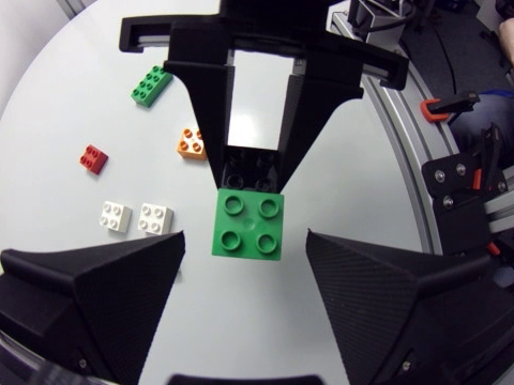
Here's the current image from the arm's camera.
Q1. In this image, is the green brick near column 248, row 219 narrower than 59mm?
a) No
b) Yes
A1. b) Yes

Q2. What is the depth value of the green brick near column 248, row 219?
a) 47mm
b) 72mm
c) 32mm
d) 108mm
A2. d) 108mm

